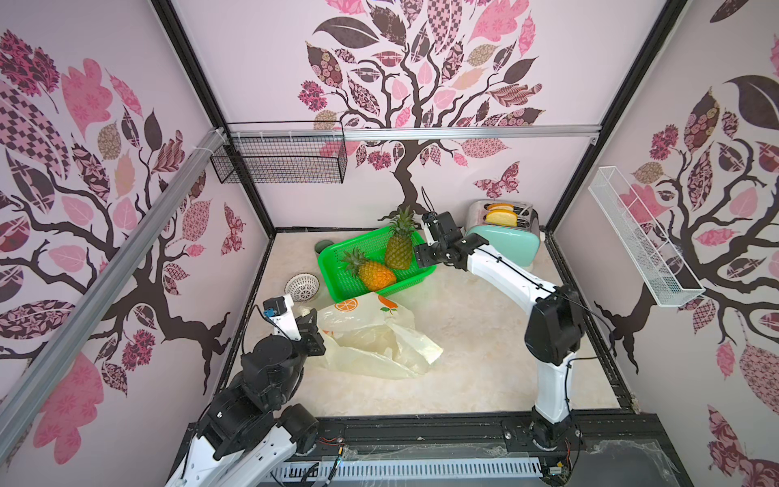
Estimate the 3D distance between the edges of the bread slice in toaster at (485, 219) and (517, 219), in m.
0.103
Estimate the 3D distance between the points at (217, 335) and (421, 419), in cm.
66.5
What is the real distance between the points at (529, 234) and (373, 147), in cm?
60.3
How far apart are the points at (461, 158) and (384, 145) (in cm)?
27.7
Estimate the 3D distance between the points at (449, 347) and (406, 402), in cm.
21.7
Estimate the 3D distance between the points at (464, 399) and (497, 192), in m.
0.760
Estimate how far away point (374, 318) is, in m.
0.695
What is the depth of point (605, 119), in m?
0.913
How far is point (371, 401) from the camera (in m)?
0.814
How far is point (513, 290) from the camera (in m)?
0.566
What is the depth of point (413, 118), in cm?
92.7
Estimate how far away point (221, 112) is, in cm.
89.3
